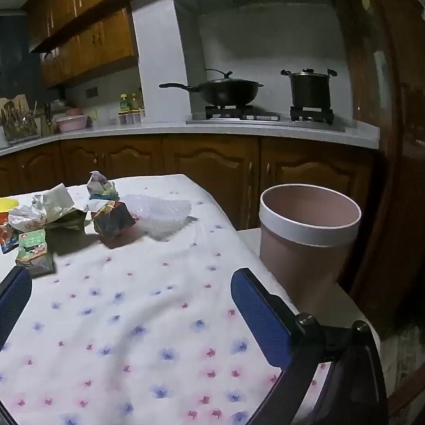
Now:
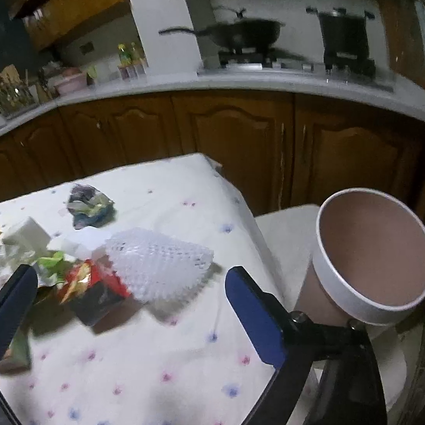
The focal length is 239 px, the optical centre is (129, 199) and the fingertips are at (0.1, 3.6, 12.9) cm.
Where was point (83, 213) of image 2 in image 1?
[98, 194]
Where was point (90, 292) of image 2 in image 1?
[113, 212]
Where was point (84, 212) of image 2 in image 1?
[98, 193]
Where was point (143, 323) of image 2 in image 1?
[145, 242]
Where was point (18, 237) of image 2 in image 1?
[52, 193]
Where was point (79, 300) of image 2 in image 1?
[99, 225]
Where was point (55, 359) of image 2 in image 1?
[77, 264]
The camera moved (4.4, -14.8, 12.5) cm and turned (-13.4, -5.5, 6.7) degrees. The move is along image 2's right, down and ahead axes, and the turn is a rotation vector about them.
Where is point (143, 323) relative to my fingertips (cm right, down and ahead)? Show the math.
In image 1: (145, 242)
Lens distortion: too large to triangulate
Depth ~ 21.7 cm
Right of the camera ~ 1.4 cm
Down from the camera ~ 12.4 cm
Offset = (right, down, depth) - fingertips = (1.4, 12.4, 21.7) - (0.1, 3.6, 12.9) = (1.3, 8.8, 8.8) cm
Is that point where the fingertips would close? no
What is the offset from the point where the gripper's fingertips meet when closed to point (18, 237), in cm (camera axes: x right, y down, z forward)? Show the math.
In image 1: (52, 193)
Lens distortion: significant, but it mostly cancels in the depth
With the camera's turn undone = (52, 193) rotated by (13.4, 5.5, -6.7) degrees = (71, 145)
Parallax in y = 145 - 237 = -92 px
Pixels from centre = 145 - 199 = -54 px
Depth = (focal length * move down - pixels from centre * move ahead) / parallax = (239 * (-14.8) - (-54) * 12.5) / (-92) = (-3537.2 - (-675)) / (-92) = -2862.2 / (-92) = 31.1 cm
Right of the camera ~ -15.9 cm
Down from the camera ~ 5.4 cm
Offset = (right, down, depth) - fingertips = (-15.9, 5.4, 31.1) - (0.1, 3.6, 12.9) = (-16.0, 1.8, 18.2) cm
Is that point where the fingertips would close? no
